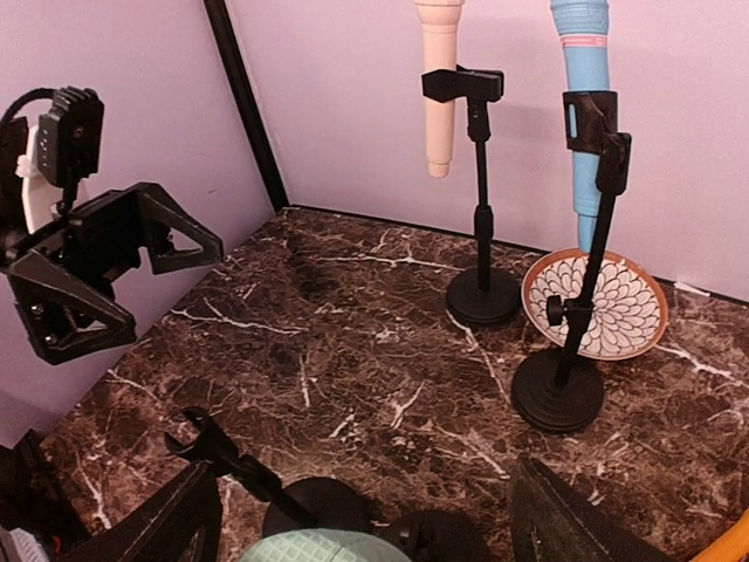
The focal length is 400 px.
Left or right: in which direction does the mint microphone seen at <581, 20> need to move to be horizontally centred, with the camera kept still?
left
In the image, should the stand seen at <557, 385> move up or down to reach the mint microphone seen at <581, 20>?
up
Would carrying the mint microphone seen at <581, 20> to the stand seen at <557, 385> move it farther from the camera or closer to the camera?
farther
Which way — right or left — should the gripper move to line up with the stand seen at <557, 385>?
right
